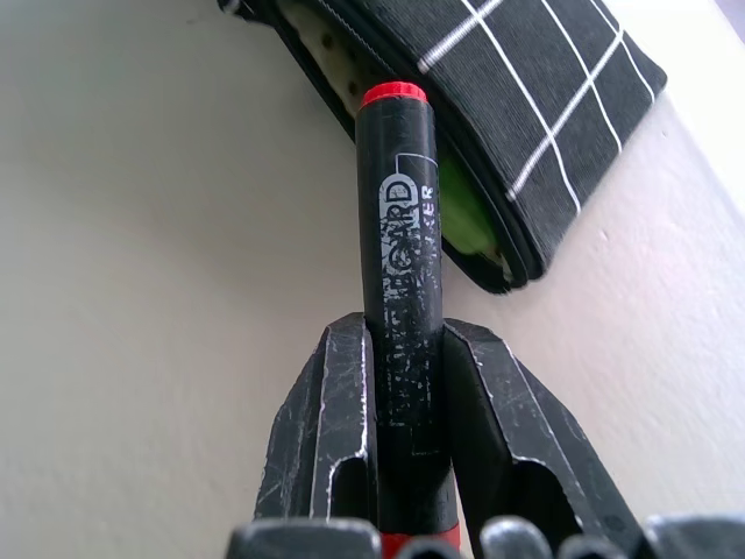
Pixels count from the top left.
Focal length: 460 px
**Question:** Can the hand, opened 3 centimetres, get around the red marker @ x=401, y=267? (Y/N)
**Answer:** Y

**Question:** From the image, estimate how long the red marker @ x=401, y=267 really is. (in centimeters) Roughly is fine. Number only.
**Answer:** 9

